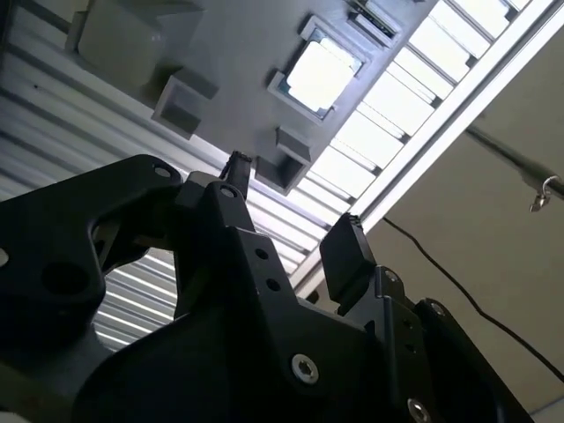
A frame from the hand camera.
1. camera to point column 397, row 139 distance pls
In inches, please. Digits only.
12.8
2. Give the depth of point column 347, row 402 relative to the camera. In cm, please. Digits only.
6.6
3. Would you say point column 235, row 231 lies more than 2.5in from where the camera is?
Yes.
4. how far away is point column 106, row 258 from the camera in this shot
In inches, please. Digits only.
3.5
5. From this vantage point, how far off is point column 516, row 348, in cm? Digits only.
174.4
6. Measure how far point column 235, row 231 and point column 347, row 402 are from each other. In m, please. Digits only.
0.046
